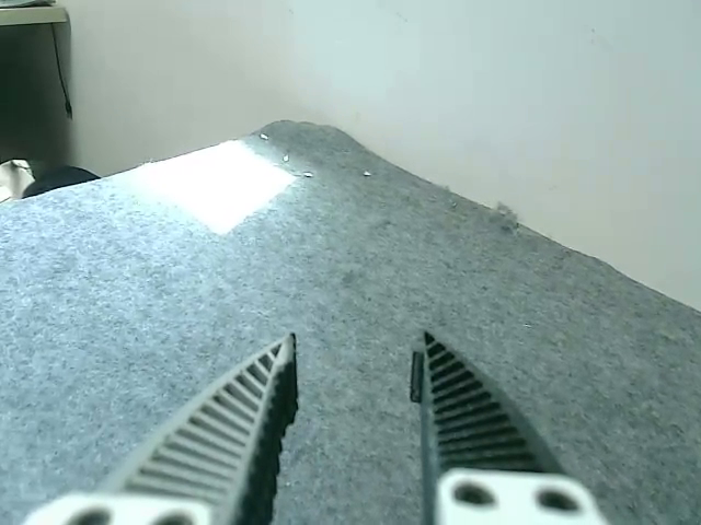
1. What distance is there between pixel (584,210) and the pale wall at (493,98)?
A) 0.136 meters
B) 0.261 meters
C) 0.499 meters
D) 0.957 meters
A
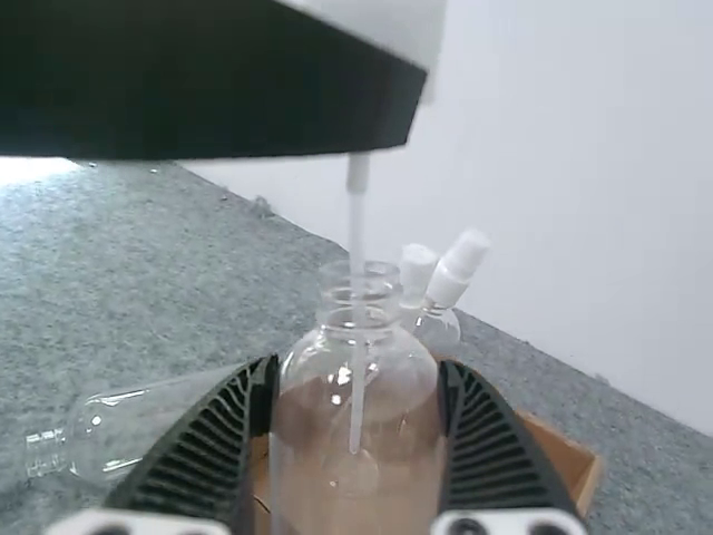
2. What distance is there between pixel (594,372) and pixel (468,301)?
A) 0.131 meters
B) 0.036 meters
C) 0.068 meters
A
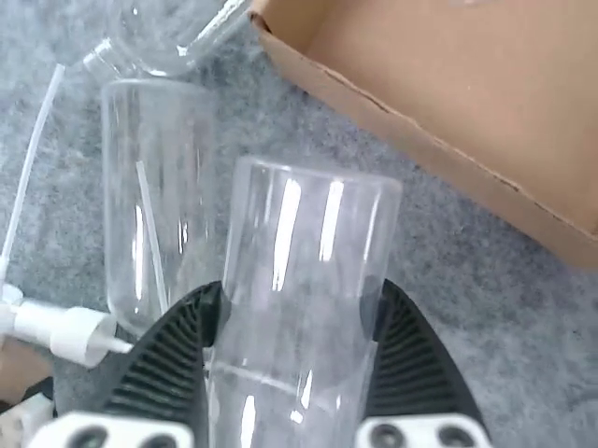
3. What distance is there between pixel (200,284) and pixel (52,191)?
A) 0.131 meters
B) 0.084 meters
B
